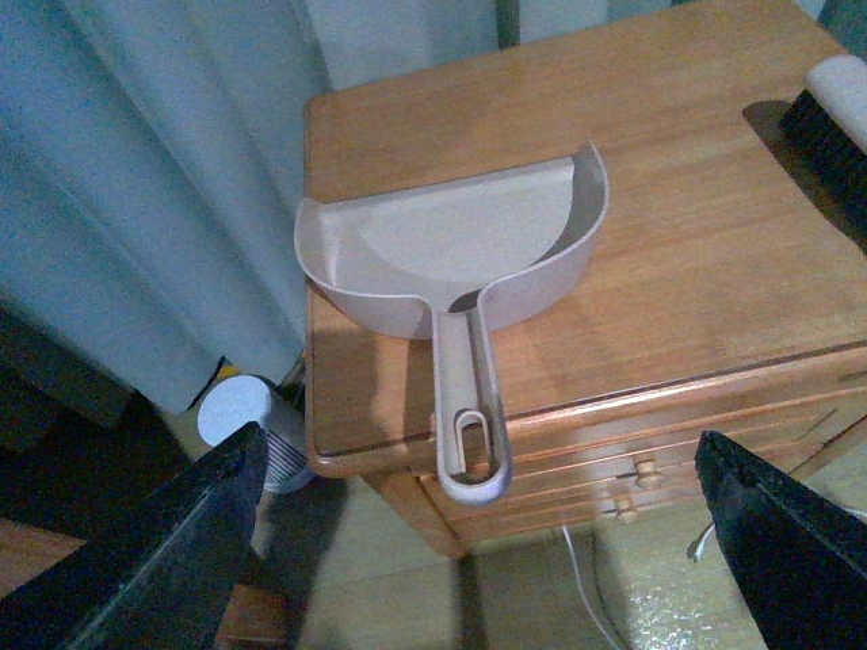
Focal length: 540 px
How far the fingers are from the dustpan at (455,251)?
Around 32.3 cm.
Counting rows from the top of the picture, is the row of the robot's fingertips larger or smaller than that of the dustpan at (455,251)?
Larger.
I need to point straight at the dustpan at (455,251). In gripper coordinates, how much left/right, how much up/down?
Right by 0.9 cm / down by 8.4 cm.
